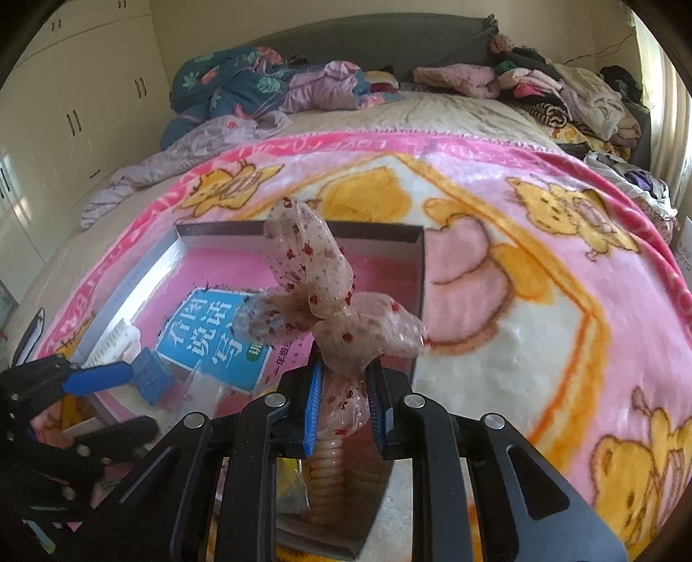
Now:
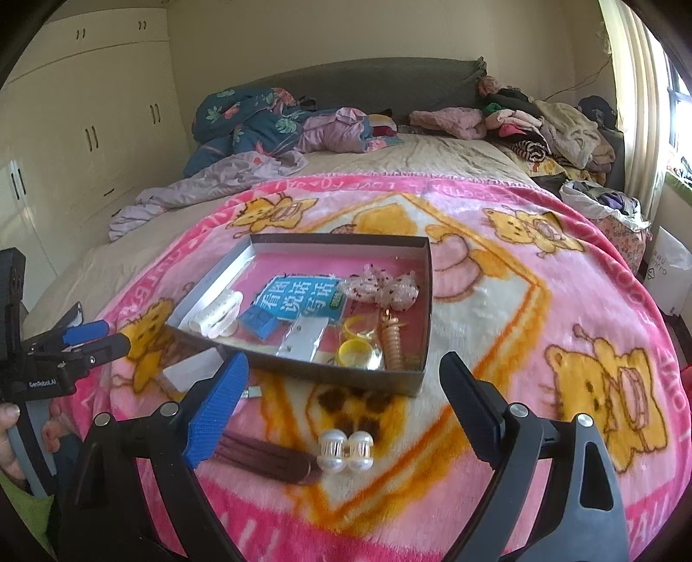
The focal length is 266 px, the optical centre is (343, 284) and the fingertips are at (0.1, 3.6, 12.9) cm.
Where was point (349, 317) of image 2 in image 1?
[271, 382]
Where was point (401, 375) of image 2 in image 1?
[326, 545]
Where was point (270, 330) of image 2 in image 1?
[160, 390]
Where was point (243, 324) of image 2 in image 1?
[132, 378]
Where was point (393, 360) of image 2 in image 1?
[326, 498]
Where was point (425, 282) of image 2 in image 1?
[411, 315]
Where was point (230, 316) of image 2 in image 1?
[128, 357]
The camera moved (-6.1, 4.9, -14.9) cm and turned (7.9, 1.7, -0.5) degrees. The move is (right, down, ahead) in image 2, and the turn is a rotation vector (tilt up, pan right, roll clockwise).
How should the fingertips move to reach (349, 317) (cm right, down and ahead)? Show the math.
In image 1: (271, 382)
Lens distortion: small
Corrected for the turn = (271, 382) rotated by (-7.9, -1.7, 0.5) degrees = (256, 427)
Shift in y = 427 - 317 = 110 px
Pixels from centre = 427 - 284 = 143 px
Depth = (focal length * move down - pixels from centre * move ahead) / shift = (266 * 4.9 - 143 * (-14.9)) / 110 = (1303.4 - (-2130.7)) / 110 = 3434.1 / 110 = 31.2 cm
Right of the camera = (x - centre x) * depth / focal length = (349 - 343) * 31.2 / 266 = 0.7 cm
Down from the camera = (y - centre y) * depth / focal length = (317 - 284) * 31.2 / 266 = 3.9 cm
From the fingertips = (right, down, depth) - fingertips = (0.7, 3.9, 31.2) - (0.1, 3.6, 12.9) = (0.6, 0.3, 18.3) cm
Between the fingers? no
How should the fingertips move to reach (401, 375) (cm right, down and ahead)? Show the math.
In image 1: (326, 545)
Lens distortion: too large to triangulate
Estimated depth ~ 20.2 cm
Right of the camera ~ 4.7 cm
Down from the camera ~ 7.4 cm
From the fingertips = (right, down, depth) - fingertips = (4.7, 7.4, 20.2) - (0.1, 3.6, 12.9) = (4.6, 3.8, 7.3) cm
Between the fingers? no
